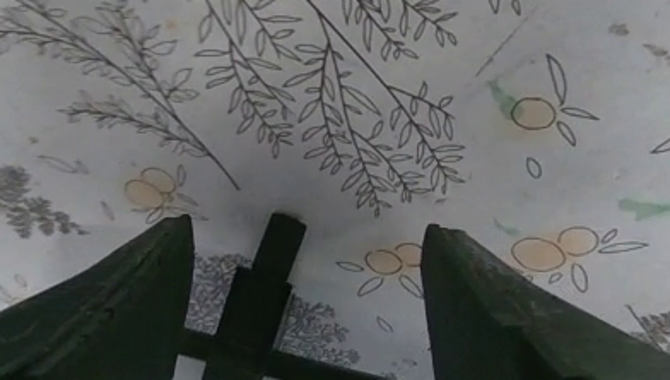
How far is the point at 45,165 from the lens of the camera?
17.8 centimetres

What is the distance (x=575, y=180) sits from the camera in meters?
0.154

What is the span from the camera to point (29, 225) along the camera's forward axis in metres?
0.197

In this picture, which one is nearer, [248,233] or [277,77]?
[277,77]

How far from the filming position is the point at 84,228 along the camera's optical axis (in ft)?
0.637

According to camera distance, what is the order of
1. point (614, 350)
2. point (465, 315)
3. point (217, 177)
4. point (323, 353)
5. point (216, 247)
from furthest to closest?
point (323, 353) > point (216, 247) > point (217, 177) > point (465, 315) > point (614, 350)

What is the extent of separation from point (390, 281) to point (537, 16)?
8.5 cm

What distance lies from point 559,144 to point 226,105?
6.8 cm

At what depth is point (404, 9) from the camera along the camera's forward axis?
0.426ft

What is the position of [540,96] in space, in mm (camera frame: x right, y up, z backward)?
(39, 18, -139)

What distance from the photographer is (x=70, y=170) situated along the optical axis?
0.177 m

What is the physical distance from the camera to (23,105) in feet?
0.535

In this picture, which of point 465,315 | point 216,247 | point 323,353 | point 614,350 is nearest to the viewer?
point 614,350

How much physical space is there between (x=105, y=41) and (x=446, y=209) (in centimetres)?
8.2

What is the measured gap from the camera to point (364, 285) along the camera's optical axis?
19.2 centimetres

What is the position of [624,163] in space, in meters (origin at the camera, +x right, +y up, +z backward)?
(0.058, 0.005, -0.148)

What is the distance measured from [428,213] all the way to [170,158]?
6.0 cm

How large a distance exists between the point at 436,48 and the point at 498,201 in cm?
4.3

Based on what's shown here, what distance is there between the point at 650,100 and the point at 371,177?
58 millimetres

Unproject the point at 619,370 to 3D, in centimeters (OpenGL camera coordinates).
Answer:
(2.9, -1.8, -7.7)

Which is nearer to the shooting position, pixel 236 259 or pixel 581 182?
pixel 581 182

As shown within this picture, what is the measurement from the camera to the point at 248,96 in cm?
15.1

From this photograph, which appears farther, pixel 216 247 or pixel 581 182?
pixel 216 247
